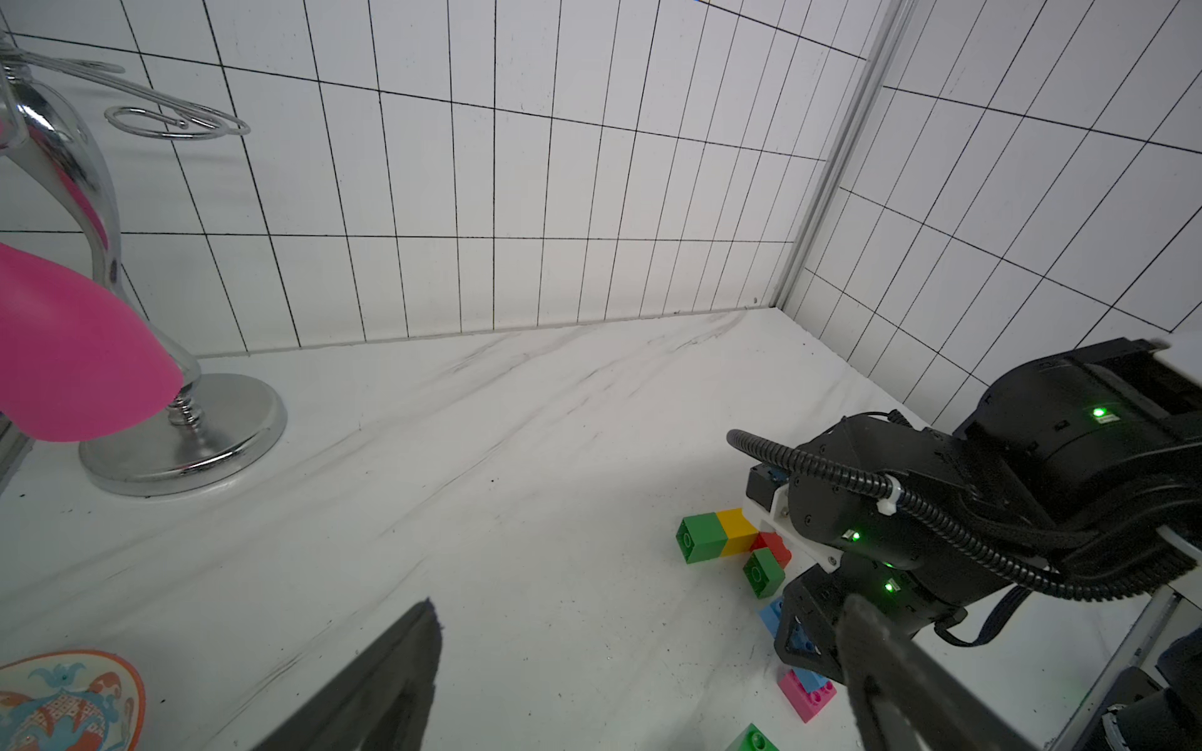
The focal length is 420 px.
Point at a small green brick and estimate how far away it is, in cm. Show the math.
Location: (698, 536)
Edges: (678, 542), (725, 532)
Apparent span = √((725 − 678)² + (542 − 532)²) = 48 px
True span ≈ 4.8 cm
Distance from the camera = focal length × true span ÷ apparent span = 420 × 4.8 ÷ 48 = 42.0 cm
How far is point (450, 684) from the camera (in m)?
0.312
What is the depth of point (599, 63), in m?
0.539
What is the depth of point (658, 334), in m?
0.756
